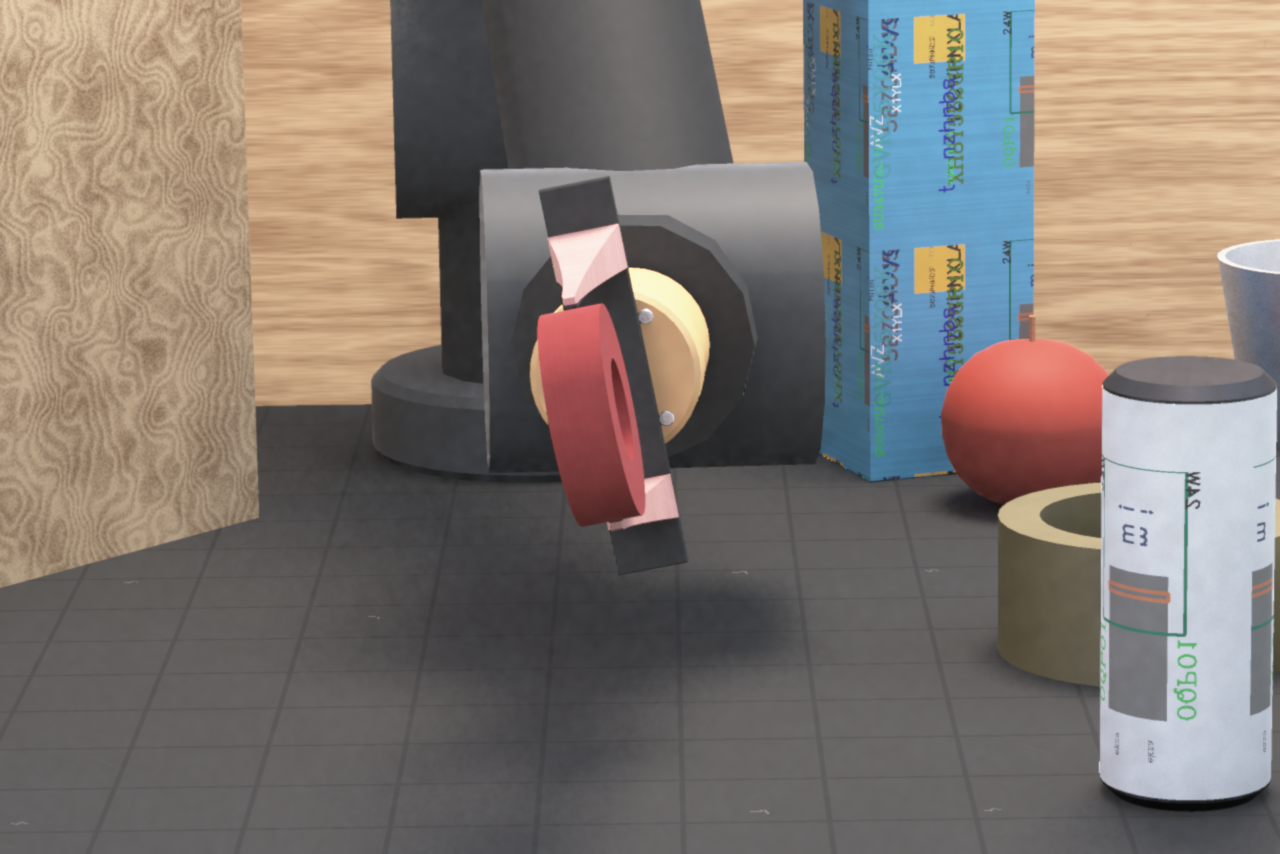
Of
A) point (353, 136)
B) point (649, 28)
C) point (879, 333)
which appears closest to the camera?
point (649, 28)

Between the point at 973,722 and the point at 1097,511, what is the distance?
5.55 inches

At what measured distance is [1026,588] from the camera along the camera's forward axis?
1.51m

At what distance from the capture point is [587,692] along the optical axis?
149.8cm

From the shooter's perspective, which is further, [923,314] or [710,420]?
[923,314]

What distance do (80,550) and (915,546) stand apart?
0.32 metres

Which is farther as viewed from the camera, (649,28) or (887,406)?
(887,406)

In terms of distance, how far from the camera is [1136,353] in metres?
2.25

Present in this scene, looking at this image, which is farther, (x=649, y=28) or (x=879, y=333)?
(x=879, y=333)

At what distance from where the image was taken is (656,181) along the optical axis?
1.55 metres

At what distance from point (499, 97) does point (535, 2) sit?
38 mm

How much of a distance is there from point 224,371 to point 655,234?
0.29 metres

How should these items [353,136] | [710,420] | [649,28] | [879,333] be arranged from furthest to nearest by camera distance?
[353,136] > [879,333] > [649,28] > [710,420]

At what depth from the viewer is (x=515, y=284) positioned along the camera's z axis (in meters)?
1.52

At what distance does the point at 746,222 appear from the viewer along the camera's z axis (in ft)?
5.03

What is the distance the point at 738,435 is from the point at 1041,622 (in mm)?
128

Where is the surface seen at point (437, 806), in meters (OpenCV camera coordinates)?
(-0.063, 0.118, 1.373)

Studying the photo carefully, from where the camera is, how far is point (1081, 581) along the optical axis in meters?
1.49

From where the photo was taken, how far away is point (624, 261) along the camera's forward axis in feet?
4.66

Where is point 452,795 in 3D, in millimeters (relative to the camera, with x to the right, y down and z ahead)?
(-59, 116, 1384)

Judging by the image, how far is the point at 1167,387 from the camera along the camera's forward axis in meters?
1.33

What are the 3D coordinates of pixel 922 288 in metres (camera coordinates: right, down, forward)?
(0.115, -0.056, 1.788)

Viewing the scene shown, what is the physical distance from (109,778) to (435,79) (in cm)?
46.2
